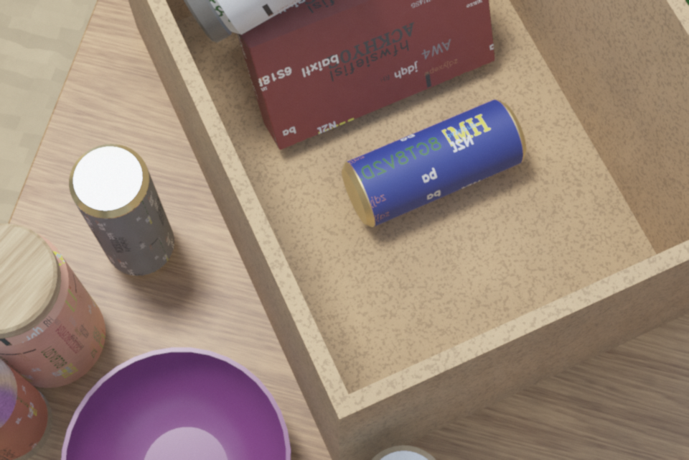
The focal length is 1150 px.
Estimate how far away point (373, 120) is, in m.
0.917
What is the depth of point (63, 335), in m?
0.757
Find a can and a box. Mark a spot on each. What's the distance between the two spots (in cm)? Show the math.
Can: pixel (433, 162), depth ≈ 84.8 cm
Box: pixel (358, 58), depth ≈ 86.3 cm
Difference in the image plane ≈ 9.6 cm
Depth difference = 86.3 - 84.8 = 1.5 cm
Total distance = √(difference in the image plane² + depth difference²) = √(9.6² + 1.5²) = 9.7 cm
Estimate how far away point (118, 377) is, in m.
0.801
